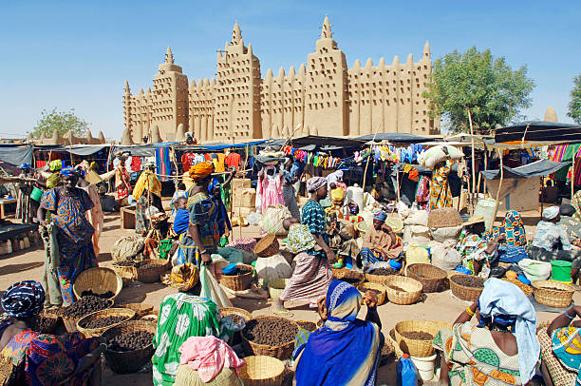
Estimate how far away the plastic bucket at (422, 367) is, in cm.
351.0
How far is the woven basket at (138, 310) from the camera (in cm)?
461.3
